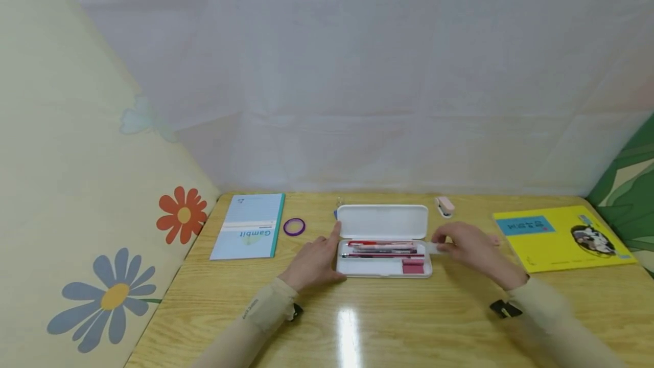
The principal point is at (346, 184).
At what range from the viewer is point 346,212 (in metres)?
0.564

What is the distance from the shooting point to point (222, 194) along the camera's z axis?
0.692m

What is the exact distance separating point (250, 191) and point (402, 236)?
0.426 m

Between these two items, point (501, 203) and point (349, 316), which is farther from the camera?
point (501, 203)

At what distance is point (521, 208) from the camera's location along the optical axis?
2.074ft

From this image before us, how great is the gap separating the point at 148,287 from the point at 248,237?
205mm

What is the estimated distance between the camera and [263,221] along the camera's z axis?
632mm

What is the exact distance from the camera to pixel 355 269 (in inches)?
20.98

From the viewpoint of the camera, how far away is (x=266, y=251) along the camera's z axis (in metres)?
0.573

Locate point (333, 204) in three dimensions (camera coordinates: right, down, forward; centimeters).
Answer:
(-3.5, 6.0, 67.4)

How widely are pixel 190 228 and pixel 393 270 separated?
487 mm

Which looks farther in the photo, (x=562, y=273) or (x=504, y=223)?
(x=504, y=223)

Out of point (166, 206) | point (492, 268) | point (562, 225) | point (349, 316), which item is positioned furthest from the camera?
point (562, 225)

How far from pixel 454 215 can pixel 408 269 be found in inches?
8.24

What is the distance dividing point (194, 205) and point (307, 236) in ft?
0.945

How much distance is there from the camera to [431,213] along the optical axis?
0.662 meters

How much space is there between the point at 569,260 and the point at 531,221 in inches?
4.41

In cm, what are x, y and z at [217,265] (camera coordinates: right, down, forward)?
(-28.8, 19.9, 55.7)

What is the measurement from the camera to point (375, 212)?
563 millimetres

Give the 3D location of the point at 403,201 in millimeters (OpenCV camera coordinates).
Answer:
(160, 52, 698)

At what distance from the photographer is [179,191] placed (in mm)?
562

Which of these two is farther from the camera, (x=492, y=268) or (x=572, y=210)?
(x=572, y=210)

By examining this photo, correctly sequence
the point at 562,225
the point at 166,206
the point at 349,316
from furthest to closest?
the point at 562,225
the point at 166,206
the point at 349,316
